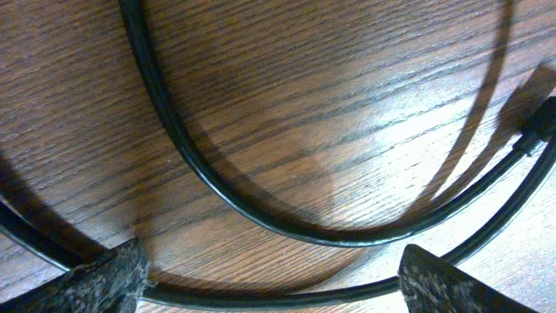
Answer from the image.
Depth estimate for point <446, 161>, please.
Estimated at 12.1 centimeters.

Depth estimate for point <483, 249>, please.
Estimated at 14.4 centimeters.

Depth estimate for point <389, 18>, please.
Estimated at 9.7 centimeters.

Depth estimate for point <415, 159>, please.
Estimated at 11.6 centimeters.

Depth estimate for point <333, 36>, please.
Estimated at 9.4 centimeters.

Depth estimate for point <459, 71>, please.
Estimated at 11.0 centimeters.

